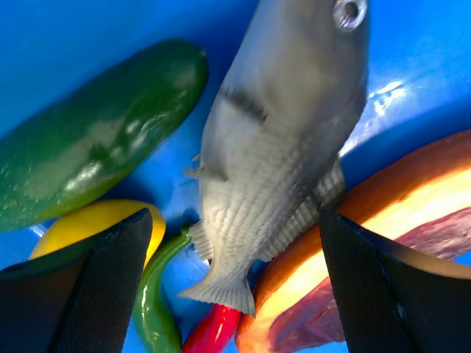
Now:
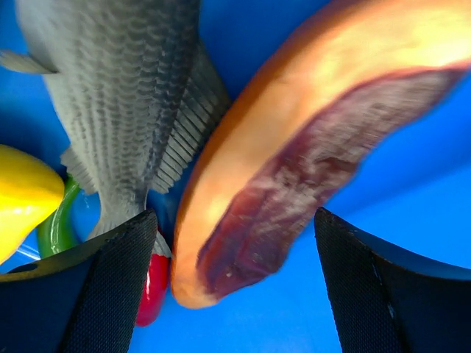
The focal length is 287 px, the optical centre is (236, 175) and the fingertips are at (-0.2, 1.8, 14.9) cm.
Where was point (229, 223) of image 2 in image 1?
[312, 296]
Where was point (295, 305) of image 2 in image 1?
out of view
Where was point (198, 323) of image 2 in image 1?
out of view
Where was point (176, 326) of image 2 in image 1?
out of view
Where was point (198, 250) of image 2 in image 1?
[277, 315]
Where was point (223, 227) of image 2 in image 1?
[305, 299]
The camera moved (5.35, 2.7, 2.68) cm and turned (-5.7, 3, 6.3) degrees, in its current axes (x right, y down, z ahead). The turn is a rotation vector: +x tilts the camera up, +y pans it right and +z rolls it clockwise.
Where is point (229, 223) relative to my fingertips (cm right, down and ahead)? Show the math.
Match in image 1: (312, 296)
Lens distortion: small
With the camera's turn undone = (312, 296) rotated by (5.7, -3, -6.3) degrees = (304, 255)
Parallax in x = 304 - 229 = 75 px
Pixels from centre = 304 - 236 = 68 px
Depth = (focal length * move right - pixels from centre * move ahead) / parallax = (287 * 5.35 - 68 * 2.68) / 75 = (1535.45 - 182.24) / 75 = 1353.21 / 75 = 18.0 cm
Right of the camera = (x - centre x) * depth / focal length = (229 - 236) * 18.0 / 287 = -0.4 cm
Down from the camera = (y - centre y) * depth / focal length = (223 - 175) * 18.0 / 287 = 3.0 cm
From the fingertips = (right, down, depth) - fingertips = (-0.4, 3.0, 18.0) - (-0.2, 1.8, 14.9) = (-0.2, 1.2, 3.1) cm
If I closed now, would that point be between the fingertips? no
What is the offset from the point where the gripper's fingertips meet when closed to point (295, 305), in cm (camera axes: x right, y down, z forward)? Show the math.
Match in image 1: out of view, so can't triangulate
Depth: about 21.3 cm
Right of the camera: about 4.5 cm
Down from the camera: about 9.8 cm
From the fingertips = (right, down, depth) - fingertips = (4.5, 9.8, 21.3) - (-0.2, 1.8, 14.9) = (4.7, 8.0, 6.4) cm
If I closed now, would that point be between the fingertips? no
